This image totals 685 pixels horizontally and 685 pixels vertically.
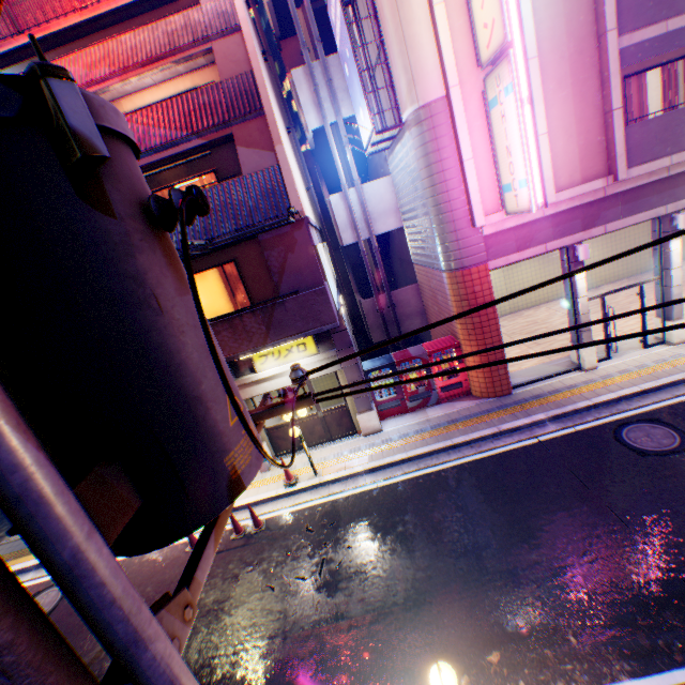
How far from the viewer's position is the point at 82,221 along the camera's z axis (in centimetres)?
111

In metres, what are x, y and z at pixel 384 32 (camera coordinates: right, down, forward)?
(1.16, -8.47, 9.37)

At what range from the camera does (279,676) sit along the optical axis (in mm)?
6012

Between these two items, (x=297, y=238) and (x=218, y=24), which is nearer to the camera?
(x=297, y=238)

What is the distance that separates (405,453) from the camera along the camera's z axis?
1030 centimetres

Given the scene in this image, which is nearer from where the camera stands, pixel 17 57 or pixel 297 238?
pixel 297 238

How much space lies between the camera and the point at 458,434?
34.0 ft

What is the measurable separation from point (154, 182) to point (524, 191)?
36.9ft

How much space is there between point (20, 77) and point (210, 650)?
919cm

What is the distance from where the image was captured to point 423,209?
1093cm

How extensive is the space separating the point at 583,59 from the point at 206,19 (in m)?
11.7

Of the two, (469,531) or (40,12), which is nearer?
(469,531)

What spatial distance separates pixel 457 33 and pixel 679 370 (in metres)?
11.1

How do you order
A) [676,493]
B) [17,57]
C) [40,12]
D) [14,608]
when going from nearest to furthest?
1. [14,608]
2. [676,493]
3. [40,12]
4. [17,57]

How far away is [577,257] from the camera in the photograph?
10312 mm

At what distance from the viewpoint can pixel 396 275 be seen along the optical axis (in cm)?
2083

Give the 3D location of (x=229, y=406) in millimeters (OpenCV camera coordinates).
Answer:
(-502, 283, 1522)

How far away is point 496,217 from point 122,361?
1057 centimetres

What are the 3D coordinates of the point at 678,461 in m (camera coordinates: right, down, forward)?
(7.34, 2.61, 7.49)

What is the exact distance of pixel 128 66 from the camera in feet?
37.5

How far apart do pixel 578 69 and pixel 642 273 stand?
540 inches

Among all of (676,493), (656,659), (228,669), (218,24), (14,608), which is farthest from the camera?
(218,24)

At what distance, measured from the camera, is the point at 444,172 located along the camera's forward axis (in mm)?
9562
